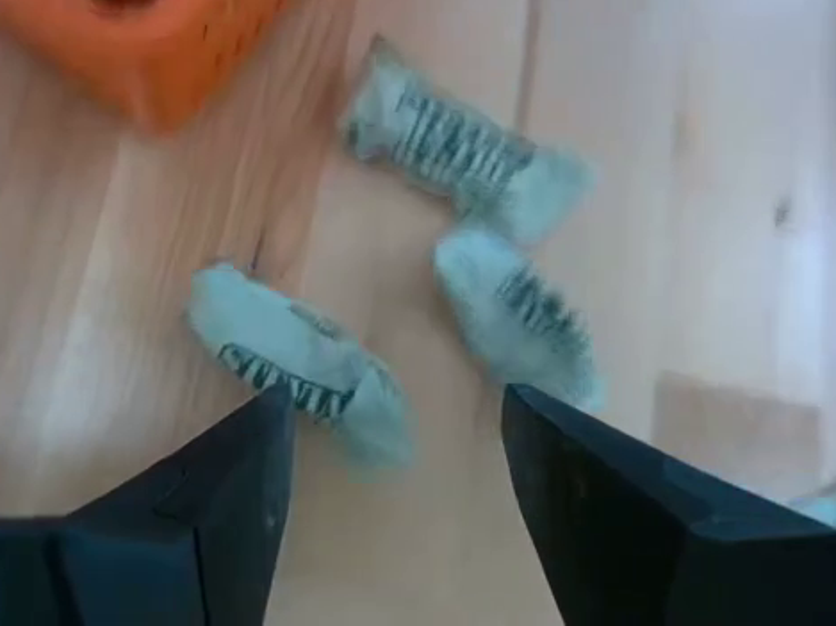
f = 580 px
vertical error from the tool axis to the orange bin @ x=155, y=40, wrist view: up by 62 mm
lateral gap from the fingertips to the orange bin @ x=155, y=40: left by 34 mm
